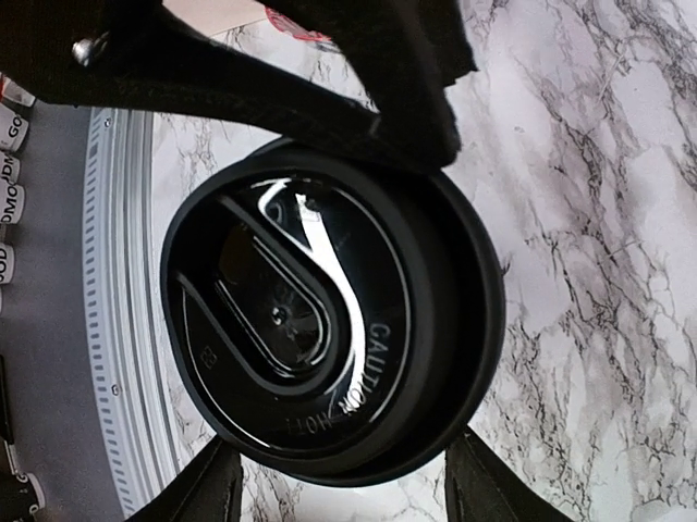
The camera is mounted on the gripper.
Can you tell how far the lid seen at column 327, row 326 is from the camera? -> Around 8.0 cm.
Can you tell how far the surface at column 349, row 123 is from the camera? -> Around 6.6 cm.
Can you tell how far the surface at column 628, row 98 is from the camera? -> Around 15.8 cm.
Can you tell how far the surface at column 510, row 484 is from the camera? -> Around 6.2 cm.
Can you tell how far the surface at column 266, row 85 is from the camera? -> Around 6.2 cm.
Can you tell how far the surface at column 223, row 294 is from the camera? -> Around 9.6 cm.
